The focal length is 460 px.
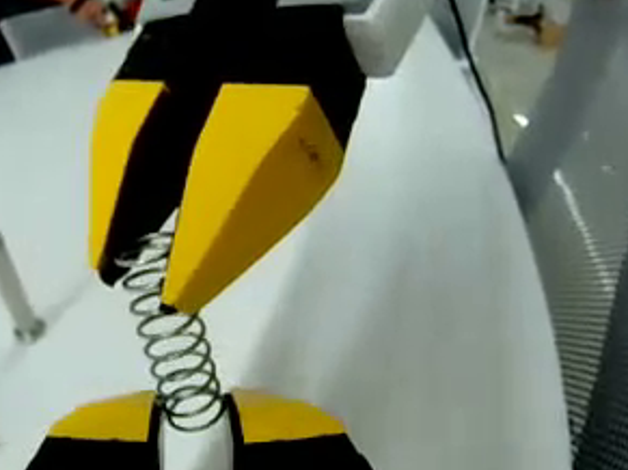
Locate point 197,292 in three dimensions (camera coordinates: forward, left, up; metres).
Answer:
(0.086, 0.022, -0.011)

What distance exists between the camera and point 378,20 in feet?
0.290

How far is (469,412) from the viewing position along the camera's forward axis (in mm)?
168

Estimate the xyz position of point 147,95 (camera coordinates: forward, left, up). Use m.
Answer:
(0.097, 0.038, 0.032)

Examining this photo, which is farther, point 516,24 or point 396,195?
point 516,24

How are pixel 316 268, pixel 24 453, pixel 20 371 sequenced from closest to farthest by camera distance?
pixel 24 453 → pixel 20 371 → pixel 316 268

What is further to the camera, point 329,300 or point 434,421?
point 329,300

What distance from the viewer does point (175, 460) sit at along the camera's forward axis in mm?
149

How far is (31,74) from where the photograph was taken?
83.0 centimetres

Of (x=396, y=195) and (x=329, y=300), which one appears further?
(x=396, y=195)

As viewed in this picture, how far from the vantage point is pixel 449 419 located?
0.545 ft

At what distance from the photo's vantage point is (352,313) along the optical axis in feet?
0.719

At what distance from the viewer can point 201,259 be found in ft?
0.272

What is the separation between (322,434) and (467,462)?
0.091 m

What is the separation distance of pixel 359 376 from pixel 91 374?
0.379ft

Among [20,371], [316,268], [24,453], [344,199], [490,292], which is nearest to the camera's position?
[24,453]

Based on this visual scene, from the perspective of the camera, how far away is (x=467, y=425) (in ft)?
0.535

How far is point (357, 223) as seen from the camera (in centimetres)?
28.6

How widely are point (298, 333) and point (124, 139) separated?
0.444 ft

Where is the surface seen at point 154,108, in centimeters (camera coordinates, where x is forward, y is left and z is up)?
(9.6, 3.6, 2.9)

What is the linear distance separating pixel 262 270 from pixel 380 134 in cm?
21.5

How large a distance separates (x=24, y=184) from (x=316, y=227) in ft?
0.861

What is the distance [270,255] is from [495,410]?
0.490ft
